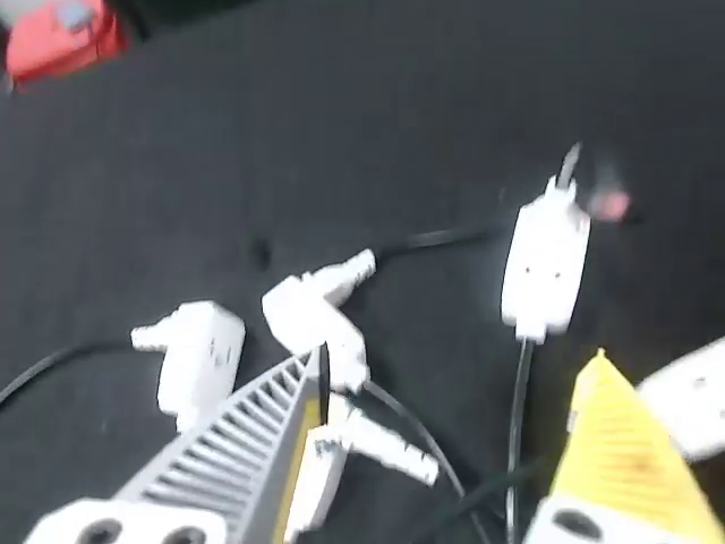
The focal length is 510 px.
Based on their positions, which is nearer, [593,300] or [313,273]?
[593,300]

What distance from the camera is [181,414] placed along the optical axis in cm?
22.6

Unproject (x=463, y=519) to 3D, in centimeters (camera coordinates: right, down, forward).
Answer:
(4.3, 9.6, 19.5)

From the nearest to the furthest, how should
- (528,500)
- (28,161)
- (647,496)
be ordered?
1. (647,496)
2. (528,500)
3. (28,161)

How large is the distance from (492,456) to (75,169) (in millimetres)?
315

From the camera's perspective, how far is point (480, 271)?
240 mm

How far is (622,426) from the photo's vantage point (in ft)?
0.321

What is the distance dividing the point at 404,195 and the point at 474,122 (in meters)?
0.058

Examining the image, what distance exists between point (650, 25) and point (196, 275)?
285mm

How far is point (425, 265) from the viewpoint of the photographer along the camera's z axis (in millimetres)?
249

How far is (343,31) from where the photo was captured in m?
0.347

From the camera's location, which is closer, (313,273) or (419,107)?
(313,273)

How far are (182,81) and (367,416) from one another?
0.273m

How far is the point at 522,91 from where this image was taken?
28.4cm

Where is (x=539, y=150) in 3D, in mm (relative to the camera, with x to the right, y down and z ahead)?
(97, -59, 264)

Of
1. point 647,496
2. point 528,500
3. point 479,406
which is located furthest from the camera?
point 479,406

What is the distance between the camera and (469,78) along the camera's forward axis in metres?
0.299

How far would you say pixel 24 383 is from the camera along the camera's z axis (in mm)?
279

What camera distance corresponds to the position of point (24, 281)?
31.3 cm

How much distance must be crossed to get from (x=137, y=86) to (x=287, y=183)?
165 millimetres

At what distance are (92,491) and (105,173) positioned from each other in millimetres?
197

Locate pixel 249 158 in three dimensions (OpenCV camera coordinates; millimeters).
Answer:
(-61, -65, 313)

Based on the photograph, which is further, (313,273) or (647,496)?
(313,273)
